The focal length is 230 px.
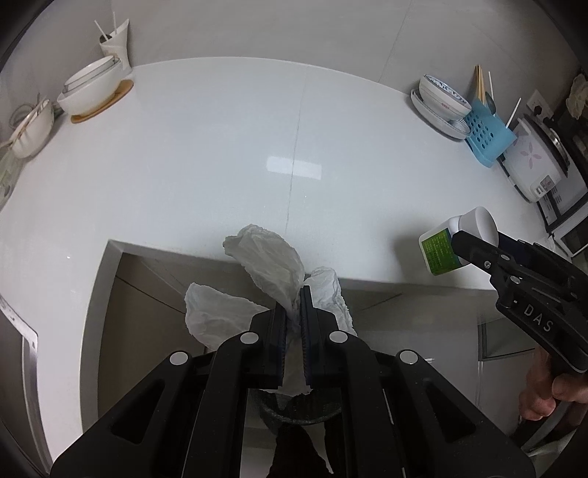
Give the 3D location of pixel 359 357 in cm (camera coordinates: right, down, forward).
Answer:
(2.2, 3.7, 6.5)

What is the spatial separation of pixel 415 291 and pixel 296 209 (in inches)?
6.46

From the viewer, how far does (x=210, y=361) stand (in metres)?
0.07

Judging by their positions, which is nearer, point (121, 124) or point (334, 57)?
point (121, 124)

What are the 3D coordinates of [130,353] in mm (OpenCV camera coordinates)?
(-270, 185, 270)

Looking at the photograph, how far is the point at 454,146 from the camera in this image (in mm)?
404

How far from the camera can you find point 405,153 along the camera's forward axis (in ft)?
1.07

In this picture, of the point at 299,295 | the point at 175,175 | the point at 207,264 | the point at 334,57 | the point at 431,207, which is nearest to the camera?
the point at 299,295

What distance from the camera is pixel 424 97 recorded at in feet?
1.28

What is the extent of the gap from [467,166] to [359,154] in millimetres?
305

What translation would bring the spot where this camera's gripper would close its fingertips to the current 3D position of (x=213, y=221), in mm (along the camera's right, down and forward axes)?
(-76, -56, 80)

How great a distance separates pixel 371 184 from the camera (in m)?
0.27

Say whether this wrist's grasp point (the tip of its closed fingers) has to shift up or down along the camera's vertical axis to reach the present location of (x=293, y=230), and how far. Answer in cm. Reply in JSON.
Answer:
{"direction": "up", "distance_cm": 4.6}

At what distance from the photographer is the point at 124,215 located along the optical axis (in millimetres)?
197

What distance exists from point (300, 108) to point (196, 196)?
0.798 ft

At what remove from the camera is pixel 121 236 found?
0.19 metres

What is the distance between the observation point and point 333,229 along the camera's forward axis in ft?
0.74

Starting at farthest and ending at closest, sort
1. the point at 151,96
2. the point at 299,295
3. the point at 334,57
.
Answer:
the point at 334,57 > the point at 151,96 > the point at 299,295

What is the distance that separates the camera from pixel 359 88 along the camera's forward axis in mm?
446

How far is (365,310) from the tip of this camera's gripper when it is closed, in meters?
0.33

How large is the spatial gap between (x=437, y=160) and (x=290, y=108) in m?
0.28

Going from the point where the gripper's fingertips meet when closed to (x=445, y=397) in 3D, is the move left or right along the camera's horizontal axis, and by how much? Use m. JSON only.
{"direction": "right", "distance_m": 0.045}

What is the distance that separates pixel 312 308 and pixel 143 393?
75 mm

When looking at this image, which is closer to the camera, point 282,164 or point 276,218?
point 276,218

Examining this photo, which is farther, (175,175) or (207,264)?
(175,175)

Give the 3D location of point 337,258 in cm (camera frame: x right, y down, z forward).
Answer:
(4.3, 1.5, 21.2)

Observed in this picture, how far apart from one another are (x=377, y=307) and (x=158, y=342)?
0.45 meters
